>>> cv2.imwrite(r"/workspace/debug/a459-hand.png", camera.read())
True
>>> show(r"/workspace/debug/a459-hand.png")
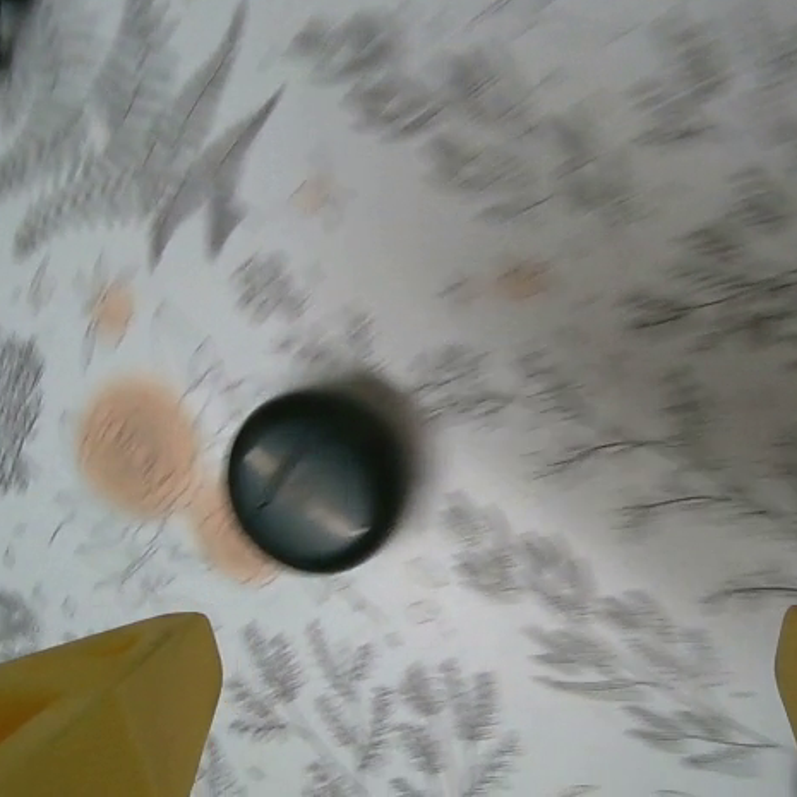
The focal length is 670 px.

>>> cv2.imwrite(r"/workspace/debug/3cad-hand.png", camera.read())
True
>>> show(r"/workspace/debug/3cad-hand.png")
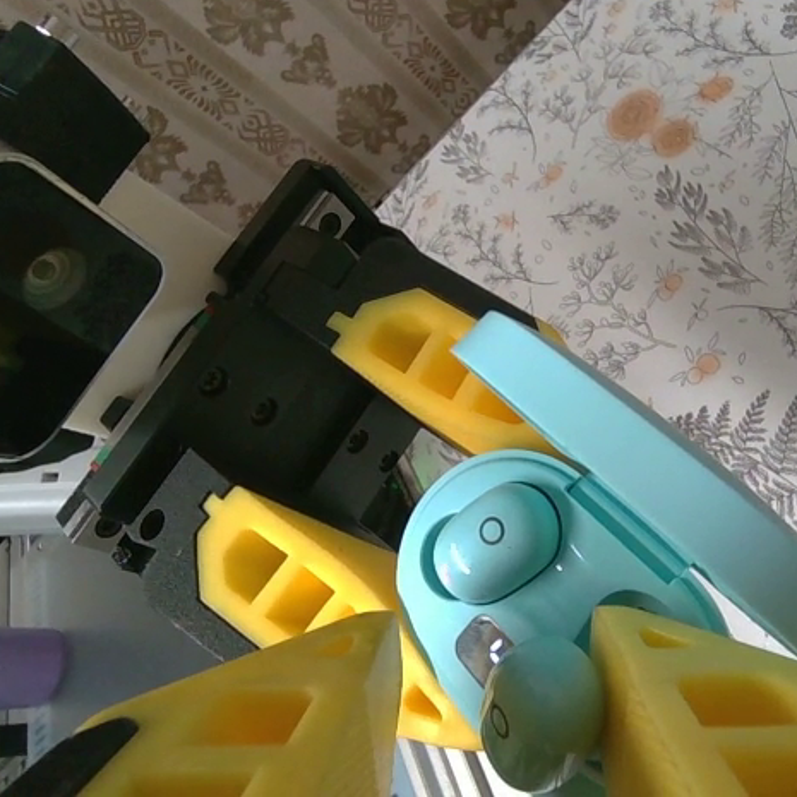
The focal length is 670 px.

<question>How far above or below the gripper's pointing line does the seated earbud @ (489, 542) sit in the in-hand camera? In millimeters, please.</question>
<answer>up 8</answer>
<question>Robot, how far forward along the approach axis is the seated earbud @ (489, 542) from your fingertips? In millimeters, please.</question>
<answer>12</answer>
